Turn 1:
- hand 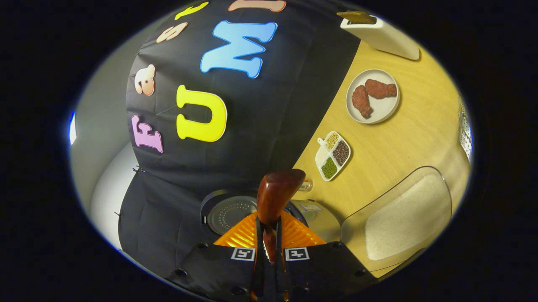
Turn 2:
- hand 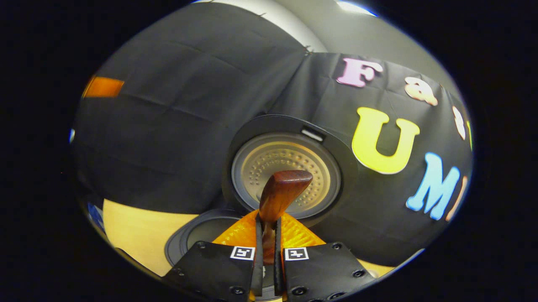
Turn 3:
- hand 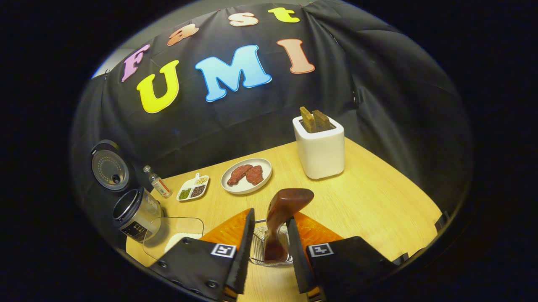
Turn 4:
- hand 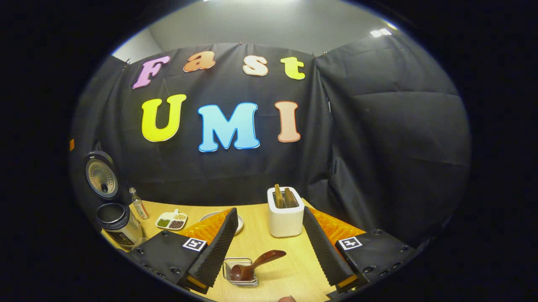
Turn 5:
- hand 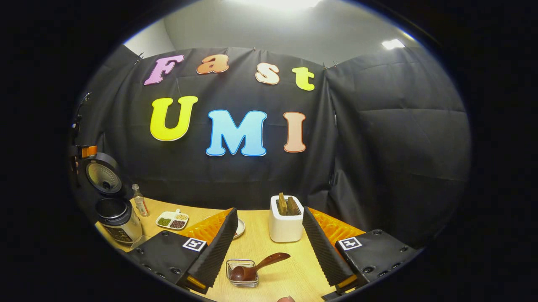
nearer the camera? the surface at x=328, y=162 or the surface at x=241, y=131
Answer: The surface at x=241, y=131
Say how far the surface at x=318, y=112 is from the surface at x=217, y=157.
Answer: ~798 millimetres
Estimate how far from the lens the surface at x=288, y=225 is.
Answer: ~396 millimetres
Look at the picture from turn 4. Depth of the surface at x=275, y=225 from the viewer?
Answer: ~403 millimetres
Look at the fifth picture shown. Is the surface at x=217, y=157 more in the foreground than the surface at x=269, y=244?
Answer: Nope
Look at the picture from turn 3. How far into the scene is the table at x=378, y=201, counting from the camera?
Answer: ~233 millimetres
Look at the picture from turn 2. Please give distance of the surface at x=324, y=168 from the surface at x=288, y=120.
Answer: ~100 millimetres
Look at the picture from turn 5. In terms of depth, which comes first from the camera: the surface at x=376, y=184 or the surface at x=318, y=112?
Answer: The surface at x=376, y=184
